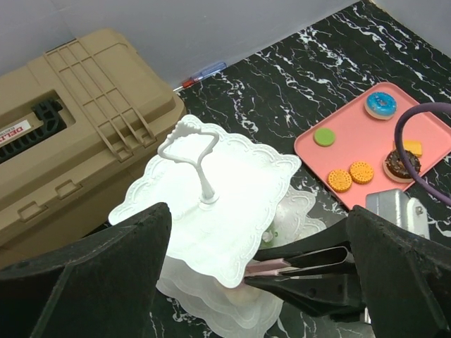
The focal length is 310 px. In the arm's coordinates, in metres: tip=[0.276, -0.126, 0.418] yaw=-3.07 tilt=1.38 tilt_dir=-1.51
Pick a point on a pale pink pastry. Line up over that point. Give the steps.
Pale pink pastry: at (274, 266)
Going straight down, the gripper lands at: (256, 273)
Error right in the image ≈ 0.017 m
Error up in the image ≈ 0.005 m
Image right, in the arm's axes = (cos(yaw), sin(yaw)) = (cos(-3.07), sin(-3.07)) = (-0.997, -0.072)
Image up, in the arm's axes = (-sin(yaw), cos(yaw)) = (0.072, -0.997)
Move = error right × image right + error up × image up = 0.017 × (-0.997, -0.072) + 0.005 × (0.072, -0.997) = (-0.017, -0.006) m
New position = tip + move = (0.276, -0.126) + (-0.017, -0.006) = (0.259, -0.132) m
Distance to move = √((-0.017)² + (-0.006)²) = 0.018 m
Already lined up (within 0.02 m)? 0.018 < 0.02, so yes
